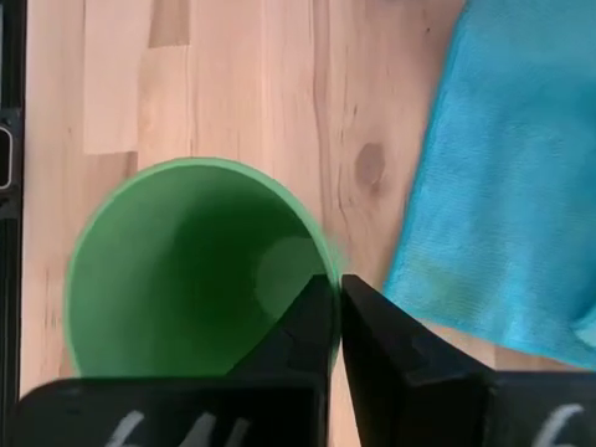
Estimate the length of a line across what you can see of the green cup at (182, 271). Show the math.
Actual span ≈ 7.1 cm
Edges: (72, 354), (289, 192)
Span in the image = √((289 − 72)² + (354 − 192)²) = 271 px
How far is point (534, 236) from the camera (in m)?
0.208
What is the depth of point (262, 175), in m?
0.097
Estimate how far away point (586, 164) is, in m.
0.202
